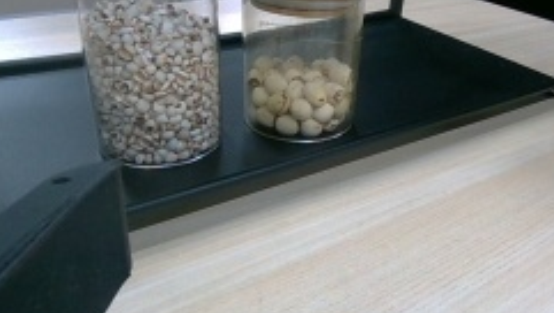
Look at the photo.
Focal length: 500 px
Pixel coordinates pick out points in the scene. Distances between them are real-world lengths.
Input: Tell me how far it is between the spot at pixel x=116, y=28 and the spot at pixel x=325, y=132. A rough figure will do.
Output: ~0.13 metres
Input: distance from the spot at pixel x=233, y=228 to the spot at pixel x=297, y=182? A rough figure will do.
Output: ~0.05 metres
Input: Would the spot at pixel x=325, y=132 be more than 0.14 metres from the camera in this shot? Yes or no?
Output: yes
